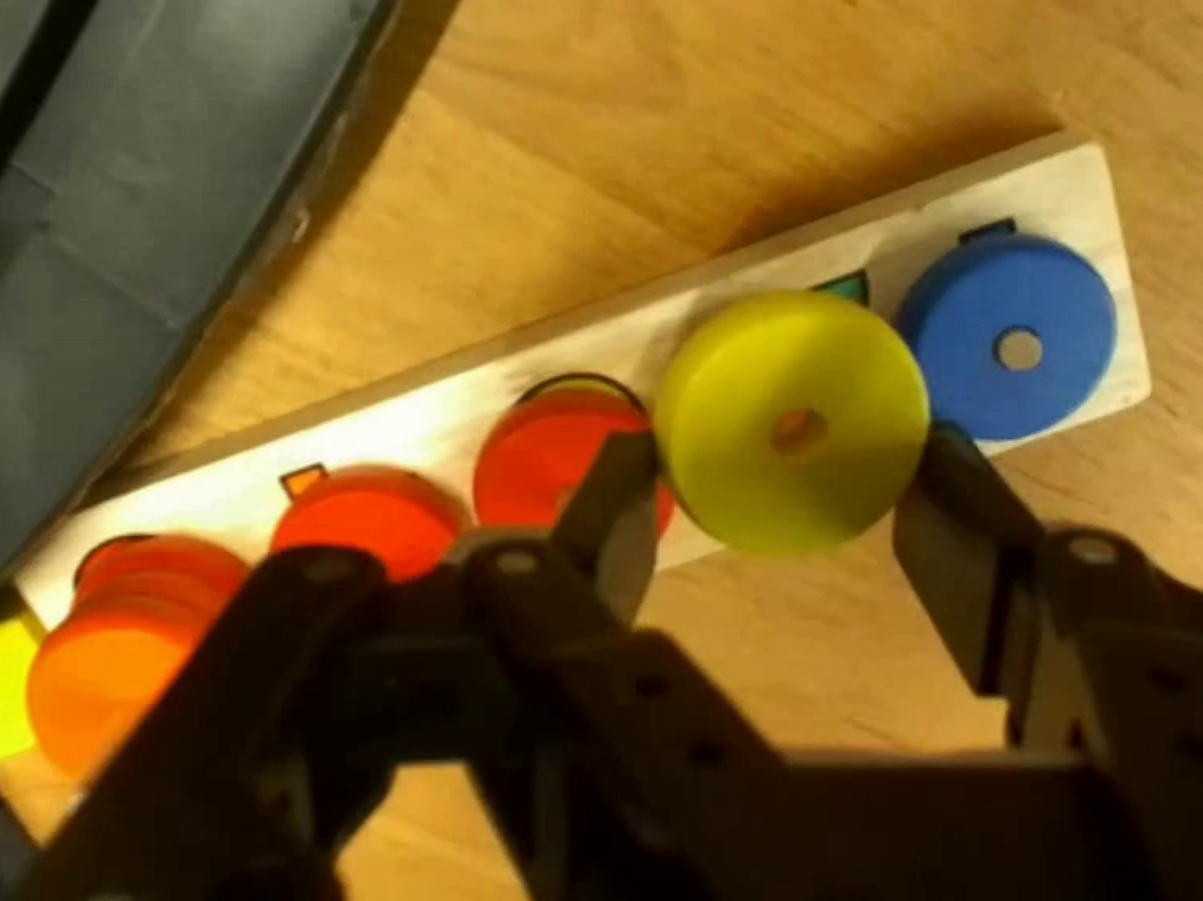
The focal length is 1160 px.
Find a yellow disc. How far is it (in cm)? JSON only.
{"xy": [753, 416], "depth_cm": 15.1}
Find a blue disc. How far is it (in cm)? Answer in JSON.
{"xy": [983, 322], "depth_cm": 20.0}
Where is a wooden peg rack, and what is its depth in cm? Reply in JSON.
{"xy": [434, 433], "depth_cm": 21.7}
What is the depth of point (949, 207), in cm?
20.4
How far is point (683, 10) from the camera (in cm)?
20.2
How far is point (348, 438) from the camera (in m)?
0.216
